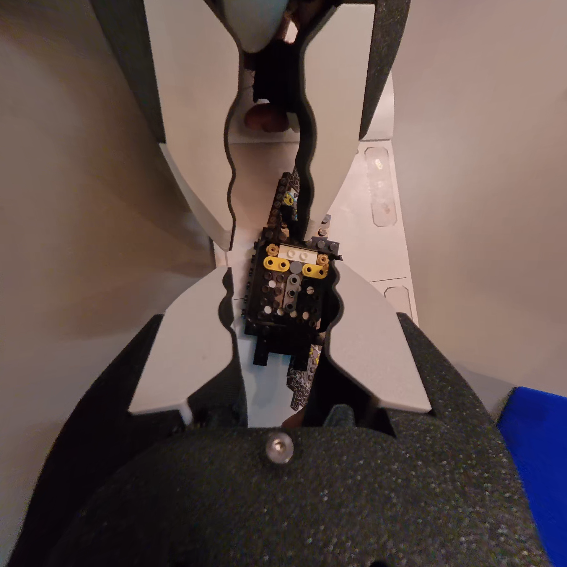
Depth reading at the surface at x=301, y=247? 14.7 centimetres
Depth reading at the surface at x=107, y=262? 14.1 centimetres
Depth reading at the surface at x=540, y=366? 17.3 centimetres
Depth reading at the surface at x=24, y=504? 12.9 centimetres
